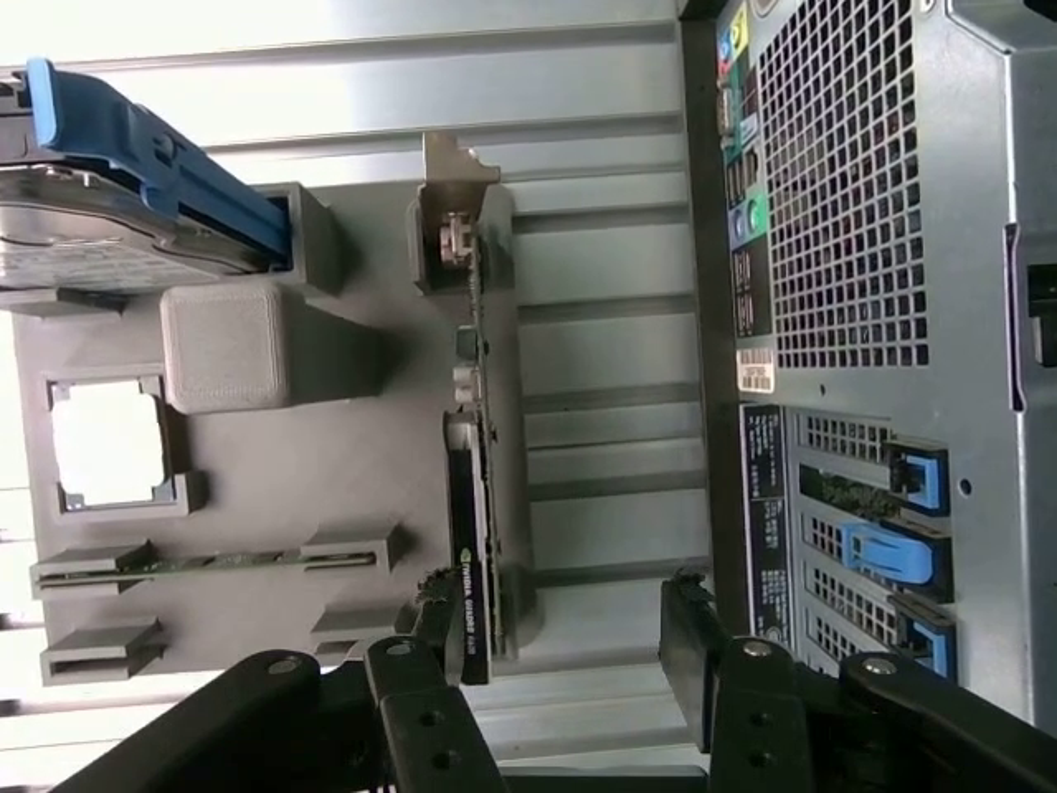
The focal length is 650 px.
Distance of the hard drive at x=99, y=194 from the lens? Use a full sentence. Judging by eye, the hard drive at x=99, y=194 is 5.6 inches from the camera.
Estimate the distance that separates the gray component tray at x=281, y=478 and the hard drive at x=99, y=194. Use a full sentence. The gray component tray at x=281, y=478 and the hard drive at x=99, y=194 are 6.3 inches apart.
